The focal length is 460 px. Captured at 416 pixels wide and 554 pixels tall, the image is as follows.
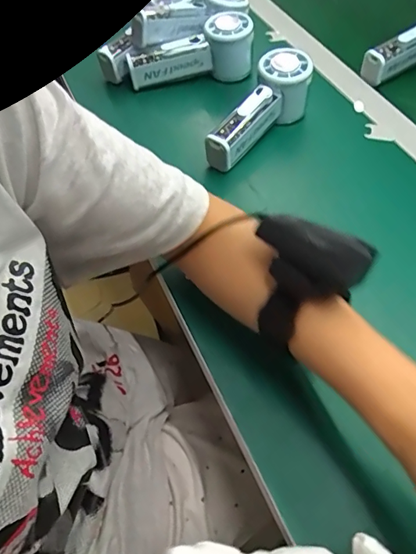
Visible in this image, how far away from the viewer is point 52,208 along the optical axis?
279 millimetres

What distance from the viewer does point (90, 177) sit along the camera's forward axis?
10.97 inches

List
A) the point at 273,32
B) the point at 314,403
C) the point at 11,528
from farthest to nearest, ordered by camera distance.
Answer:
the point at 273,32, the point at 314,403, the point at 11,528

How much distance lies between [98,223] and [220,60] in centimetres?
35.0

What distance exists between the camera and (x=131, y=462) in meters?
0.454

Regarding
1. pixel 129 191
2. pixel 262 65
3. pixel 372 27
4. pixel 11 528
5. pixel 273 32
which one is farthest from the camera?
pixel 372 27

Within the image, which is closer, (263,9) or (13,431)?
(13,431)

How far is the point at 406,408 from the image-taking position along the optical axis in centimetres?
24.9

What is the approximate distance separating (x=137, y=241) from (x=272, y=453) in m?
0.173

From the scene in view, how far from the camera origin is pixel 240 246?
1.014 ft

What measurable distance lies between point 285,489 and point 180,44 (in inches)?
19.16

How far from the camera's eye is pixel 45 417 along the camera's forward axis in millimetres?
267

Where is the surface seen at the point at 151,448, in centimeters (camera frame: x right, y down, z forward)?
(-5.7, 17.5, 46.7)

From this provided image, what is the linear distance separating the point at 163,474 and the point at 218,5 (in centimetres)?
53.4

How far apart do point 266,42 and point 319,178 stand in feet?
0.778

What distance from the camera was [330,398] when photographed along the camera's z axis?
0.337 m

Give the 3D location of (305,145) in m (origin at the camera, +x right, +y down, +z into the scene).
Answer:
(0.113, -0.152, 0.531)

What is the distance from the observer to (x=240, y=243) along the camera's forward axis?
0.309m

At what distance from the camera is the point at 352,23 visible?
1.135 meters

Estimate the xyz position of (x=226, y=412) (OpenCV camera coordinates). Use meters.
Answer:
(0.014, 0.099, 0.335)

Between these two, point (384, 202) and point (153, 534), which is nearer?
point (153, 534)

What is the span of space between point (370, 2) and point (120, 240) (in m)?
1.075

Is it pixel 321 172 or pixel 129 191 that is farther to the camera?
pixel 321 172
